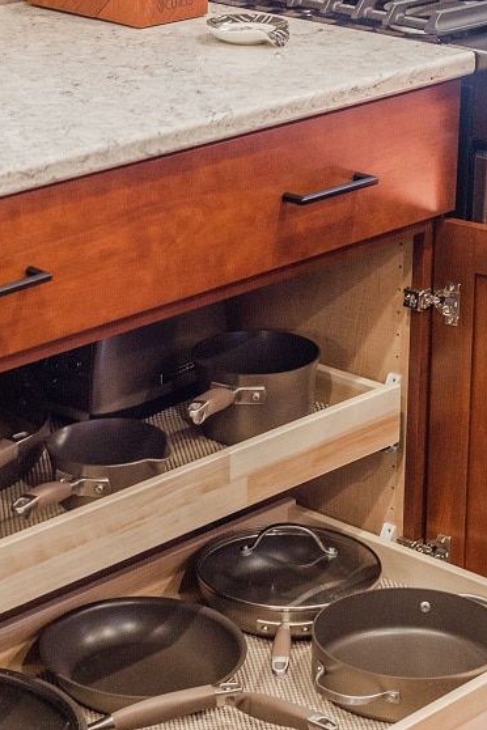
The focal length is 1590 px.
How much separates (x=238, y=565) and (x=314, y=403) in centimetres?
25

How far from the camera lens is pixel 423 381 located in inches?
84.4

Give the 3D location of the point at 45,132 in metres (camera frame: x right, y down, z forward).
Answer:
(-0.21, -0.24, 1.67)

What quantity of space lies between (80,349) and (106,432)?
4.6 inches

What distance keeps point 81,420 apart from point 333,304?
390 millimetres

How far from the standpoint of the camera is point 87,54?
2013 millimetres

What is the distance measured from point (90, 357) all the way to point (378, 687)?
593 mm

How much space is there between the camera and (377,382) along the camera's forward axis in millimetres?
2195

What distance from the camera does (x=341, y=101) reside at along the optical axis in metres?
1.88

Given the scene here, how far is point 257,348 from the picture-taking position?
88.8 inches

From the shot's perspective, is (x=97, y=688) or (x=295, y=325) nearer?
(x=97, y=688)

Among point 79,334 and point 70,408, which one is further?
point 70,408

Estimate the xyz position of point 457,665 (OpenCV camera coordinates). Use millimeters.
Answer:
(263, 370, 1960)

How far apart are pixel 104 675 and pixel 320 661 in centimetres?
27

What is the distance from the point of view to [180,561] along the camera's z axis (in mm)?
2138

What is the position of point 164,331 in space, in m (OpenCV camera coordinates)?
(-0.11, -0.05, 2.24)

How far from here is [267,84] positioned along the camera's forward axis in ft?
6.14

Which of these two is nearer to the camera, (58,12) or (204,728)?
(204,728)

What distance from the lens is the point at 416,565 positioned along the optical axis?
208cm

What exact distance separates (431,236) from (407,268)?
53 millimetres

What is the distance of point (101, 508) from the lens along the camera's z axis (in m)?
1.80
